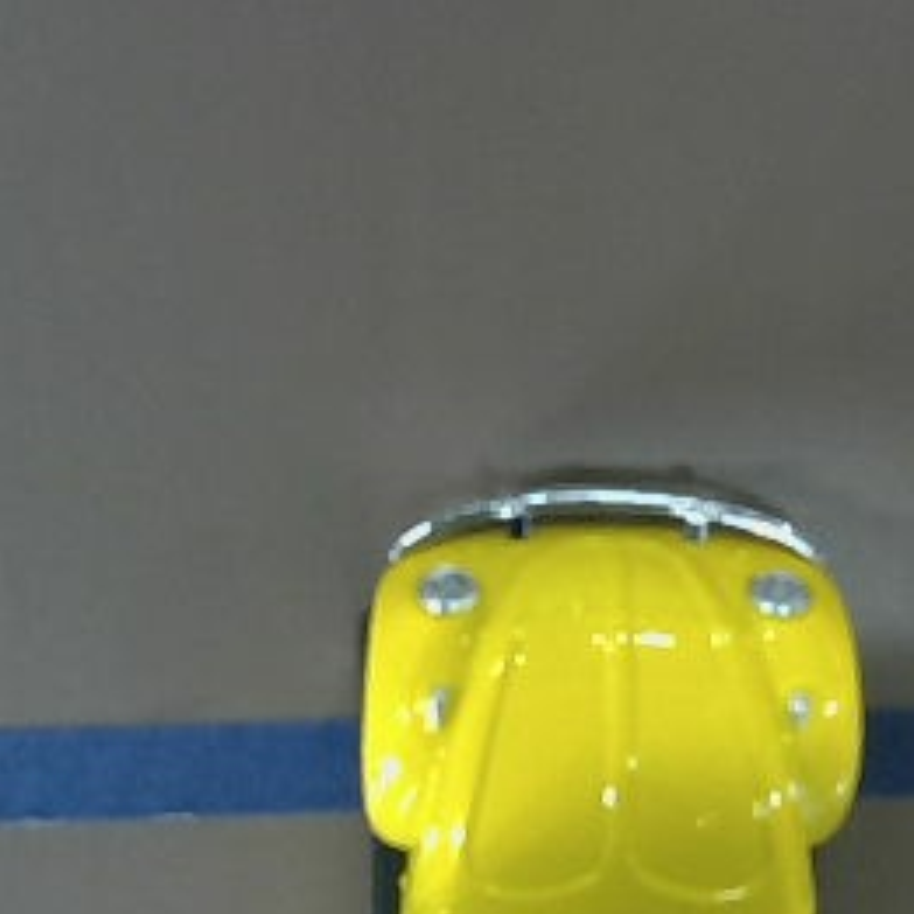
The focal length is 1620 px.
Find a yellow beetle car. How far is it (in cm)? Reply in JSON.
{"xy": [607, 670], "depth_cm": 14.9}
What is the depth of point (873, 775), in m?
0.177
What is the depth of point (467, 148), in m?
0.163
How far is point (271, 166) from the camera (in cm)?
16.2
